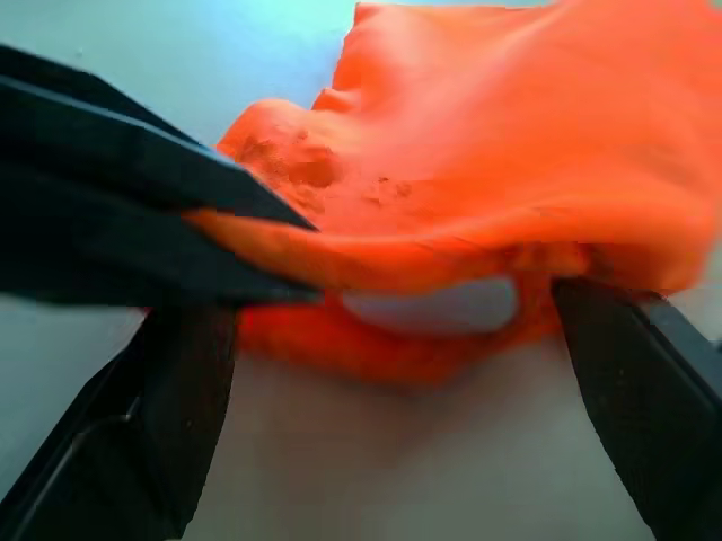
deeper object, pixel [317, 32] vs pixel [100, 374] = pixel [317, 32]
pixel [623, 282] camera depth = 77 mm
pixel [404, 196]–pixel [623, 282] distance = 42 mm
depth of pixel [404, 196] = 87 mm
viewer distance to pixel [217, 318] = 74 mm
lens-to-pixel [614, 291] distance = 76 mm
